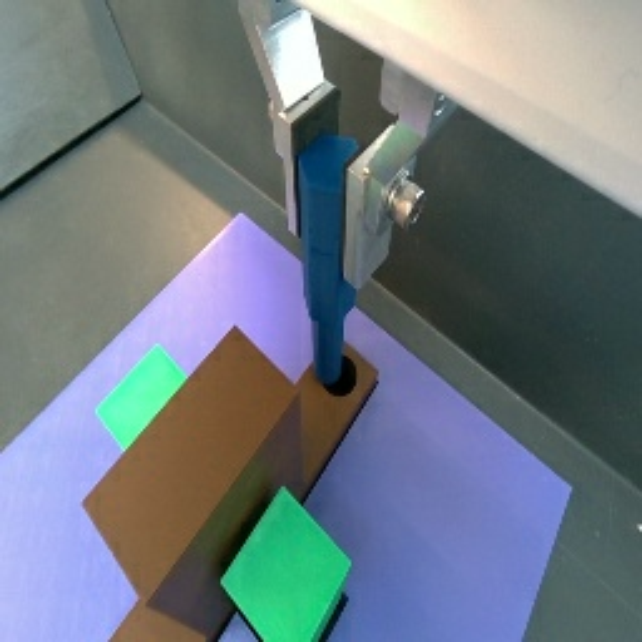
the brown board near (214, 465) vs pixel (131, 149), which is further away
pixel (131, 149)
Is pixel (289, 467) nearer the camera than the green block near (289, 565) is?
nope
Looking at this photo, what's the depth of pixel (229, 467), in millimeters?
113 millimeters
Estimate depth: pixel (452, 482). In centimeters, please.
19.0 centimeters
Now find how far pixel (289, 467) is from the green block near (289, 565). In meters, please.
0.029 meters
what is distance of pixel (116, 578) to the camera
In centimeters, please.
17.1 centimeters
